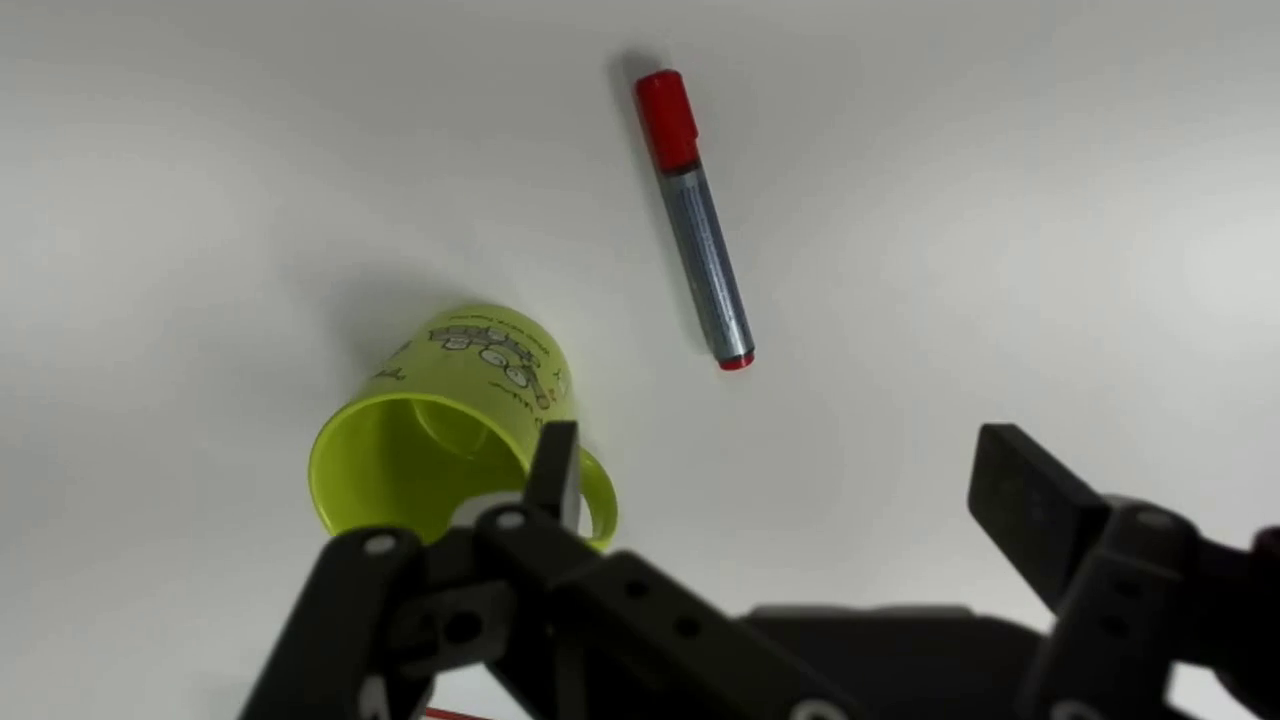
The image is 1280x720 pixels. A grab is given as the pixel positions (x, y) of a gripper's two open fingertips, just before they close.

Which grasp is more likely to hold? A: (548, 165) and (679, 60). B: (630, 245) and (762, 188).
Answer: B

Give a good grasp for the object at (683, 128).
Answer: [[650, 238], [744, 212]]

